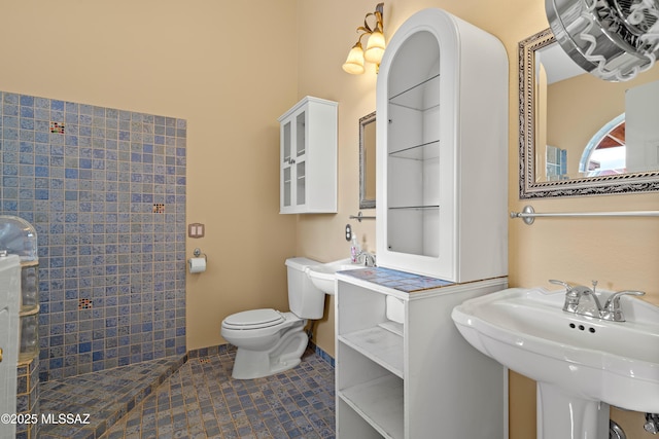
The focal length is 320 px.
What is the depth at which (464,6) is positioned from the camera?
150cm

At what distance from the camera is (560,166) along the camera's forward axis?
1.18m

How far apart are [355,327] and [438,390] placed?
0.49m

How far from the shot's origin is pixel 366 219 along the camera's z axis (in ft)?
6.93

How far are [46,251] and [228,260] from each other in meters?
1.19

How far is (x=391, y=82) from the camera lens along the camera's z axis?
1.57m

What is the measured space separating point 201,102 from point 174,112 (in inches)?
9.0

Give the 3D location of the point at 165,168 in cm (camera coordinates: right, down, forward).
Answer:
(-127, -40, 252)

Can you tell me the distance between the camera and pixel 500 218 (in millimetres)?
1330

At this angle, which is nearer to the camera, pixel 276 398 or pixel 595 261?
pixel 595 261

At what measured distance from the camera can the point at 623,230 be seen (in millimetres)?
1019

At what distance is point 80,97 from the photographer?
2279 millimetres

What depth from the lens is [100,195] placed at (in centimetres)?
232

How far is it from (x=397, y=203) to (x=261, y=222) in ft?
5.29

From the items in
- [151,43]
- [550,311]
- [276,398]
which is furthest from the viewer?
[151,43]

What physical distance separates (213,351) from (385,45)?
259 centimetres

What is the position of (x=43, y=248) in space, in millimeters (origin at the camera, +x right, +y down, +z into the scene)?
(-1902, 192, 2160)

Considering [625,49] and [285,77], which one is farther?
[285,77]

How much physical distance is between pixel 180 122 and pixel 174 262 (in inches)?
43.6

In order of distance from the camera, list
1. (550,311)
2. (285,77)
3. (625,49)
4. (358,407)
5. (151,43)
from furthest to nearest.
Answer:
(285,77), (151,43), (358,407), (550,311), (625,49)

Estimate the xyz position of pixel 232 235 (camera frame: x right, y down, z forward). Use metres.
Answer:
(-0.83, 0.14, 2.76)

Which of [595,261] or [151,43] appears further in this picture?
[151,43]

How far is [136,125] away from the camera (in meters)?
2.43
